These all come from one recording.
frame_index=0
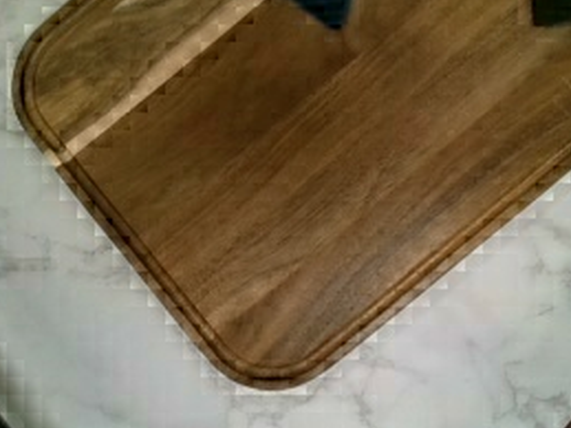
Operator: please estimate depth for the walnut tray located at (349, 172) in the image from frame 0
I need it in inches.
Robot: about 18.1 inches
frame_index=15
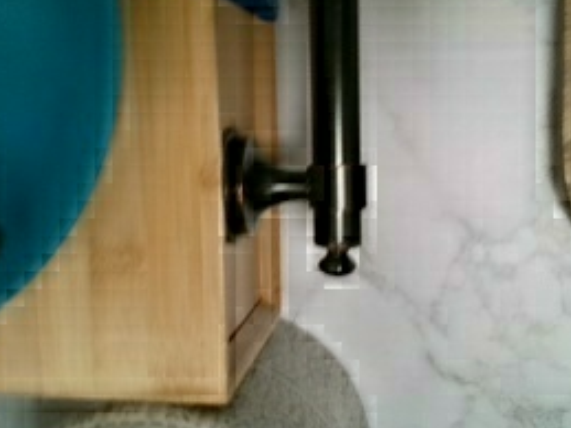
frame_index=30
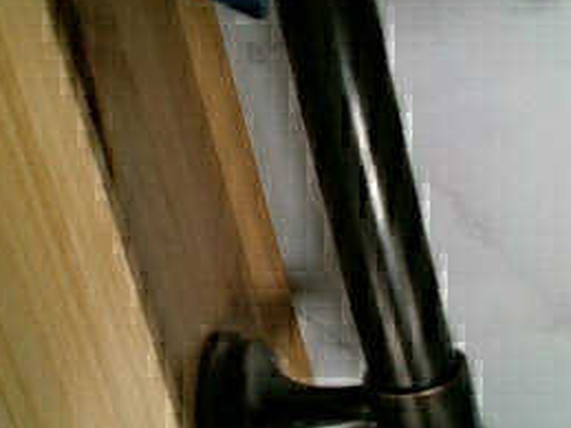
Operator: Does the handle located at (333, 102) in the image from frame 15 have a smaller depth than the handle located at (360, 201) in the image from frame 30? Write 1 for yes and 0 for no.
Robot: 0
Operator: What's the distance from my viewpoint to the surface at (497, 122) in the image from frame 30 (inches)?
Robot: about 9.0 inches
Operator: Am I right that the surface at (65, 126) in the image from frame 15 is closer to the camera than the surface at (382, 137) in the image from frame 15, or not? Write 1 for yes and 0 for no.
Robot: 1
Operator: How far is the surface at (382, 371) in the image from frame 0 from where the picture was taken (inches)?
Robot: about 18.3 inches
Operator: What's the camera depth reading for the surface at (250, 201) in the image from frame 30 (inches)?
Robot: about 9.0 inches
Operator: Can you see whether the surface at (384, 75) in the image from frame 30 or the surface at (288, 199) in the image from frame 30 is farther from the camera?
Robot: the surface at (288, 199) in the image from frame 30
